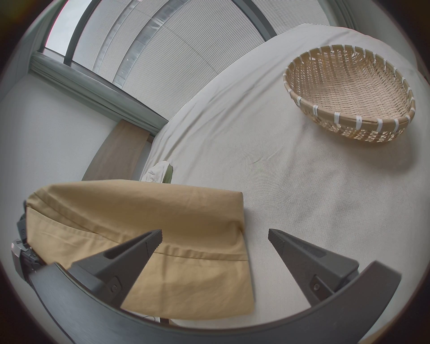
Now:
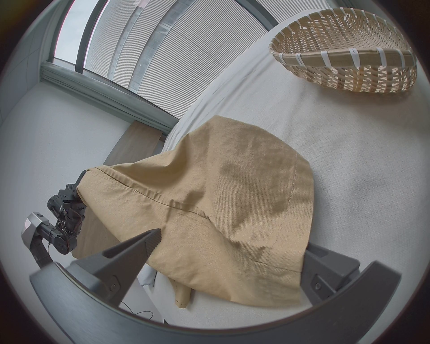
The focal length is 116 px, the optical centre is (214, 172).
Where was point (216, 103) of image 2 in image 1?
[215, 113]
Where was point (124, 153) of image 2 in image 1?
[111, 154]
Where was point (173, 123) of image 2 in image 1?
[161, 124]
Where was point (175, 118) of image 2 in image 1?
[163, 118]
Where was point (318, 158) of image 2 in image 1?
[314, 185]
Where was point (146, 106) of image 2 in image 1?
[135, 105]
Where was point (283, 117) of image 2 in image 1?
[288, 146]
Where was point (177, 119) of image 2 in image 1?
[166, 121]
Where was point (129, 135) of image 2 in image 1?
[116, 135]
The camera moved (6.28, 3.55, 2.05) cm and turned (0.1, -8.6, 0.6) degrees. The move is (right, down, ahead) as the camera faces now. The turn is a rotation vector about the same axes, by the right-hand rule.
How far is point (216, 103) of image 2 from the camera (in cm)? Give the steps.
Match in image 1: (215, 113)
Lens distortion: too large to triangulate
Depth: about 44.4 cm
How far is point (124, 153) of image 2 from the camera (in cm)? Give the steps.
Match in image 1: (111, 154)
Lens distortion: too large to triangulate
Depth: about 96.8 cm
